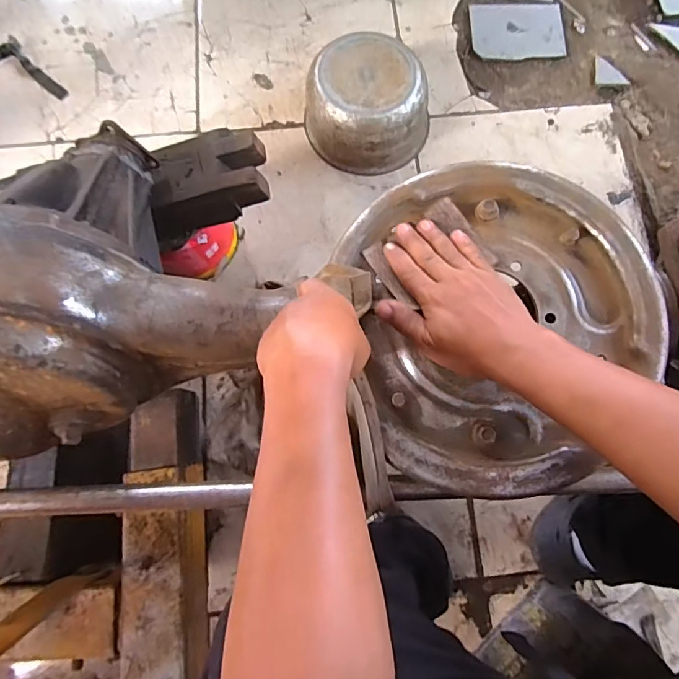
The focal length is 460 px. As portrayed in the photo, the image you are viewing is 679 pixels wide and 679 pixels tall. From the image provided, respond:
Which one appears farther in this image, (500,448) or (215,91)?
(215,91)

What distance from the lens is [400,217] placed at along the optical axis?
0.439 m

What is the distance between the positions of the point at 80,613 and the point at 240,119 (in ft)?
2.584

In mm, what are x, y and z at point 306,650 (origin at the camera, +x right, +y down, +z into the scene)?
(-14, 146, 233)

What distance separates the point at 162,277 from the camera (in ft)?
1.483

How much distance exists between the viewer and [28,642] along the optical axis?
0.557 meters

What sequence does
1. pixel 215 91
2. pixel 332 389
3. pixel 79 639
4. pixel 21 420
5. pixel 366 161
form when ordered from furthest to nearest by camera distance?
pixel 215 91, pixel 366 161, pixel 79 639, pixel 21 420, pixel 332 389

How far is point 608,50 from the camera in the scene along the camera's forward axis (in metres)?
0.856

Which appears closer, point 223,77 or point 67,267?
point 67,267

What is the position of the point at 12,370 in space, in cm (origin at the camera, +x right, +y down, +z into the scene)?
(-25.5, 2.3, 39.6)

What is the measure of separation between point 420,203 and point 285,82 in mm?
612

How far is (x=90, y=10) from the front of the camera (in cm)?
92.9

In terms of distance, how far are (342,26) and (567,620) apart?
1.053 metres

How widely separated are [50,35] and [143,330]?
2.812 ft

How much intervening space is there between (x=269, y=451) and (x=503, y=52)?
93.0 cm

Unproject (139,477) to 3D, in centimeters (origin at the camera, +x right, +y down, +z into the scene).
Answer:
(-23.6, 16.3, 59.5)

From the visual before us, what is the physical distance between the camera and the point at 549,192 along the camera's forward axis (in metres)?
0.412

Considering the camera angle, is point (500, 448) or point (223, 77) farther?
point (223, 77)

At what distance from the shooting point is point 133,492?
413 millimetres

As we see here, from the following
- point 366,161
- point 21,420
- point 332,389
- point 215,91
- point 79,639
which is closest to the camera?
point 332,389

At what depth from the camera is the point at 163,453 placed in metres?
0.602

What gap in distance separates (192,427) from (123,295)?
269 mm

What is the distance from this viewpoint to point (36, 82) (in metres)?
0.902
